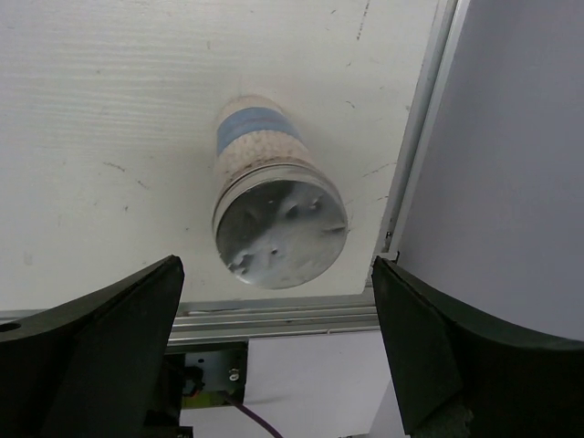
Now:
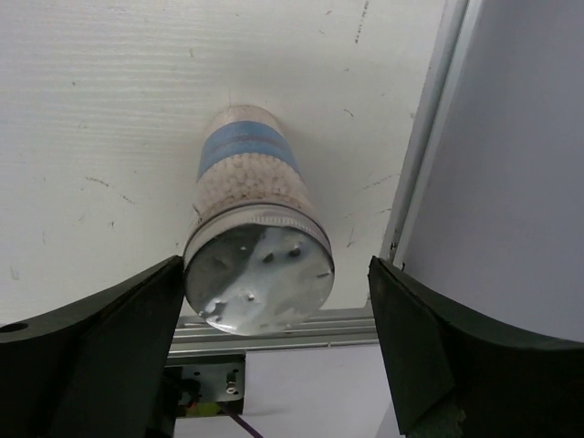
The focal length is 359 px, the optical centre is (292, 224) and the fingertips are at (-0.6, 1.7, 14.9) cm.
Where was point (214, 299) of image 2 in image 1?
[242, 251]
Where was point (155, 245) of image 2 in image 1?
[166, 231]
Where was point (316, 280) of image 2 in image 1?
[332, 234]
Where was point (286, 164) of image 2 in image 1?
[298, 141]
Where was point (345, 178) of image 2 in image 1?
[344, 166]
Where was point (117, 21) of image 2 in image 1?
[142, 14]
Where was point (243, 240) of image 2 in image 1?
[271, 195]
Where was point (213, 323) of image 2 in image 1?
[241, 276]
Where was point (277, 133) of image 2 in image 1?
[286, 118]
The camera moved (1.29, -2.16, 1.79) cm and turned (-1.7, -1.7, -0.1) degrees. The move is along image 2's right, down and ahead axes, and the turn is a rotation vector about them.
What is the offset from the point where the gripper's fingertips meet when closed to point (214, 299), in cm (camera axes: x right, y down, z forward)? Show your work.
In image 1: (242, 251)
Lens distortion: small
Corrected for the turn = (242, 251) rotated by (1.7, 1.7, 0.1) degrees = (253, 240)
Disparity in y = 240 - 299 = -59 px
Pixels from centre = 240 - 224 = 16 px
Depth = (focal length · move down - pixels from centre · move ahead) / disparity = (359 · (-2.16) - 16 · 1.79) / (-59) = (-775.44 - 28.64) / (-59) = -804.08 / (-59) = 13.6 cm
Right of the camera = (x - centre x) · depth / focal length = (214 - 292) · 13.6 / 359 = -3.0 cm
Down from the camera = (y - centre y) · depth / focal length = (299 - 224) · 13.6 / 359 = 2.8 cm
Offset = (right, down, depth) - fingertips = (-3.0, 2.8, 13.6) - (-0.6, 1.7, 14.9) = (-2.4, 1.1, -1.3) cm
Is that point where the fingertips would close? maybe
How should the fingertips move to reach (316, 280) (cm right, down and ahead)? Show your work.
In image 1: (332, 234)
Lens distortion: small
Corrected for the turn = (332, 234) rotated by (1.7, 1.7, 0.1) degrees = (343, 223)
Disparity in y = 223 - 280 = -57 px
Pixels from centre = 223 - 224 = -1 px
Depth = (focal length · move down - pixels from centre · move ahead) / disparity = (359 · (-2.16) - (-1) · 1.79) / (-57) = (-775.44 - (-1.79)) / (-57) = -773.65 / (-57) = 13.6 cm
Right of the camera = (x - centre x) · depth / focal length = (316 - 292) · 13.6 / 359 = 0.9 cm
Down from the camera = (y - centre y) · depth / focal length = (280 - 224) · 13.6 / 359 = 2.1 cm
Offset = (right, down, depth) - fingertips = (0.9, 2.1, 13.6) - (-0.6, 1.7, 14.9) = (1.5, 0.4, -1.3) cm
Is that point where the fingertips would close? yes
